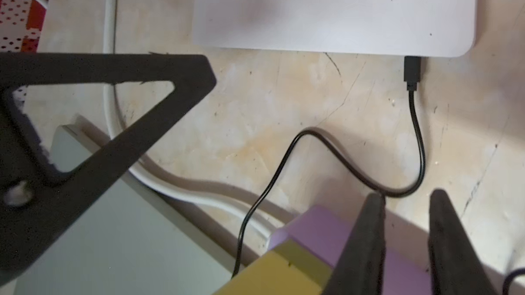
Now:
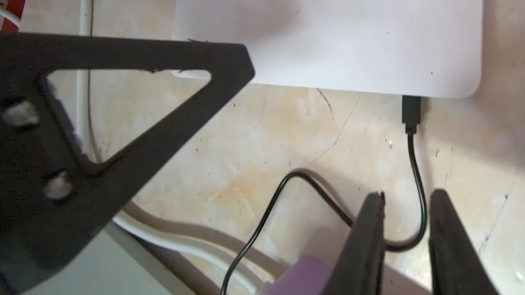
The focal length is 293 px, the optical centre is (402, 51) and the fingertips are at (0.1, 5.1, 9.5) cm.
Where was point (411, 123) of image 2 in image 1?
[412, 81]
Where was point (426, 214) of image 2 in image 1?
[424, 165]
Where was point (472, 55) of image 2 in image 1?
[467, 19]
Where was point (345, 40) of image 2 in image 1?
[352, 8]
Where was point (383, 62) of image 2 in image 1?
[387, 27]
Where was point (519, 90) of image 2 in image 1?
[509, 50]
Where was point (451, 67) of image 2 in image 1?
[447, 30]
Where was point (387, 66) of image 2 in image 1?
[390, 30]
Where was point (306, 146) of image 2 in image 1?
[317, 107]
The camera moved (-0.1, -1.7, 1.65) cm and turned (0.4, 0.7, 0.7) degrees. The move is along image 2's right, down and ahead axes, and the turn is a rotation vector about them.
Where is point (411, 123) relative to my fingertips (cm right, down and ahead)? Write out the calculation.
Match in image 1: (412, 81)
Lens distortion: small
With the camera's turn undone = (412, 81) rotated by (-0.4, -0.7, -0.7) degrees = (409, 83)
Shift in y = 83 - 123 = -40 px
Pixels from centre = 83 - 51 = 32 px
Depth = (focal length * move down - pixels from centre * move ahead) / shift = (293 * (-1.7) - 32 * 1.65) / (-40) = (-498.1 - 52.8) / (-40) = -550.9 / (-40) = 13.8 cm
Right of the camera: about 0.4 cm
Down from the camera: about 3.2 cm
Offset = (right, down, depth) - fingertips = (0.4, 3.2, 13.8) - (0.1, 5.1, 9.5) = (0.3, -1.9, 4.3) cm
Between the fingers? no
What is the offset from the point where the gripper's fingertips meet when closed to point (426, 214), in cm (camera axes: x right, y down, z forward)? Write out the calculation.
Match in image 1: (424, 165)
Lens distortion: small
With the camera's turn undone = (424, 165) rotated by (-0.4, -0.7, -0.7) degrees = (422, 167)
Shift in y = 167 - 214 = -47 px
Pixels from centre = 167 - 51 = 116 px
Depth = (focal length * move down - pixels from centre * move ahead) / shift = (293 * (-1.7) - 116 * 1.65) / (-47) = (-498.1 - 191.4) / (-47) = -689.5 / (-47) = 14.7 cm
Right of the camera: about 1.2 cm
Down from the camera: about 7.7 cm
Offset = (right, down, depth) - fingertips = (1.2, 7.7, 14.7) - (0.1, 5.1, 9.5) = (1.1, 2.6, 5.2) cm
Between the fingers? no
